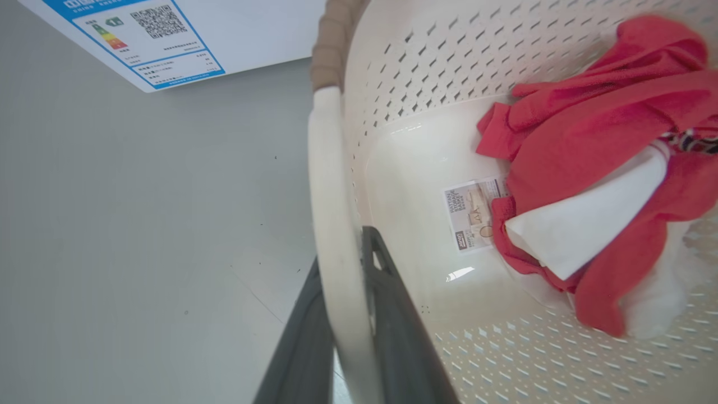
Camera distance of the spot at pixel (64, 138)?
(1) 7.3 inches (2) 16.2 inches (3) 10.9 inches (4) 4.9 inches
Answer:
(3) 10.9 inches
Camera distance of the spot at pixel (102, 83)?
(1) 11.1 inches (2) 24.2 inches (3) 16.4 inches
Answer:
(1) 11.1 inches
Camera distance of the spot at pixel (266, 186)?
(1) 5.2 inches (2) 2.4 inches (3) 11.0 inches
Answer:
(3) 11.0 inches
Camera distance of the spot at pixel (216, 388)?
(1) 10.2 inches (2) 19.1 inches
Answer:
(1) 10.2 inches
Camera distance of the spot at pixel (80, 127)?
(1) 17.2 inches (2) 10.9 inches (3) 4.4 inches (4) 7.0 inches
Answer:
(2) 10.9 inches
Camera distance of the spot at pixel (198, 68)?
(1) 19.0 inches (2) 9.5 inches
Answer:
(2) 9.5 inches
What is the depth value of the spot at pixel (181, 152)?
(1) 11.0 inches (2) 7.1 inches
Answer:
(1) 11.0 inches
